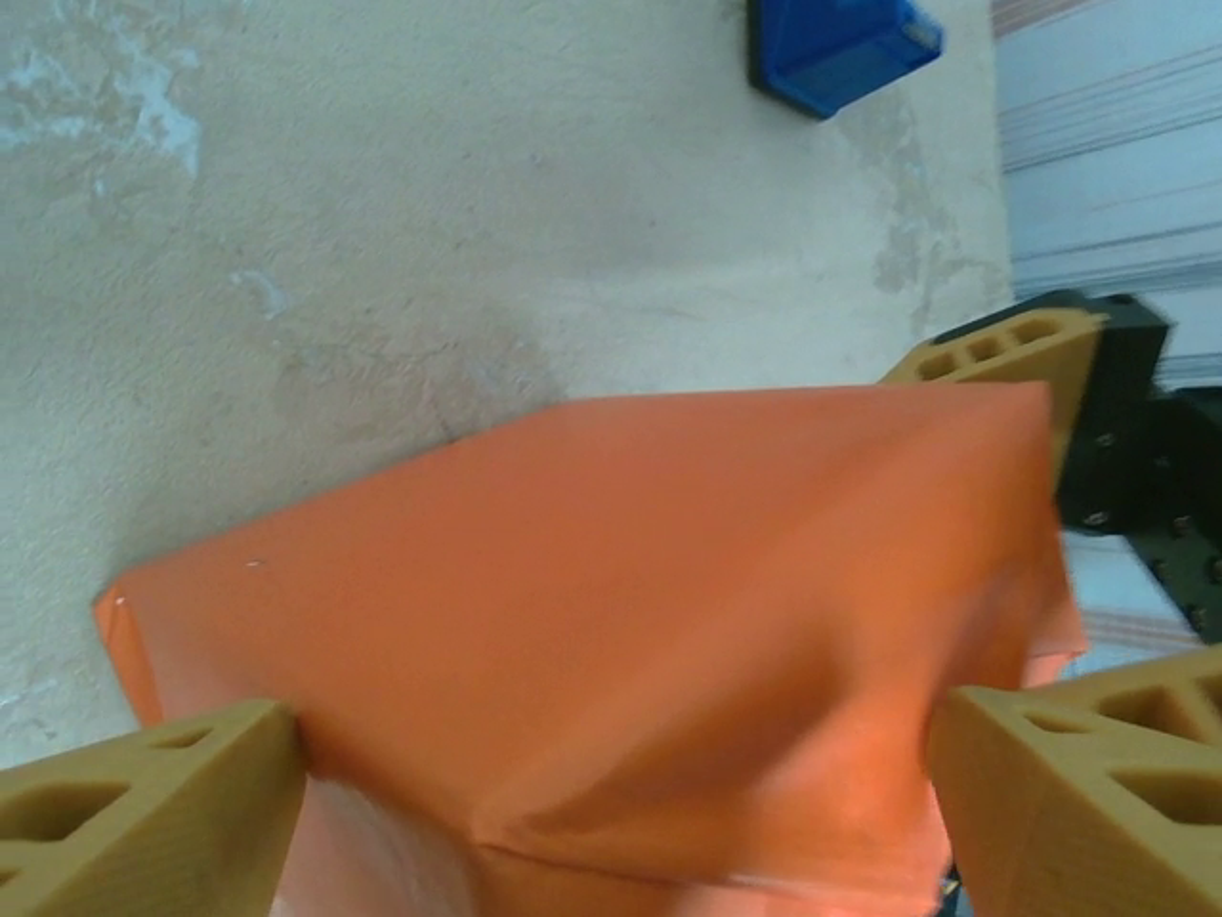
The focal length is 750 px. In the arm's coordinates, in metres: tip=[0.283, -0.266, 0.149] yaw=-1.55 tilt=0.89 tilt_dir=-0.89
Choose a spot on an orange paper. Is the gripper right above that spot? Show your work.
Orange paper: pixel (613, 658)
Spot straight below the gripper: (609, 725)
Gap right in the image ~ -0.005 m
Gap up in the image ~ 0.010 m
Image right, in the arm's axes = (cos(yaw), sin(yaw)) = (cos(-1.55), sin(-1.55)) = (0.021, -1.000)
Image up, in the arm's axes = (-sin(yaw), cos(yaw)) = (1.000, 0.021)
Move = gap right * image right + gap up * image up = -0.005 * (0.021, -1.000) + 0.010 * (1.000, 0.021) = (0.010, 0.005) m
New position = tip + move = (0.283, -0.266) + (0.010, 0.005) = (0.293, -0.261) m
Distance to move = sqrt(0.010**2 + 0.005**2) = 0.011 m
Lined up (within 0.02 m)? 0.011 < 0.02, so yes
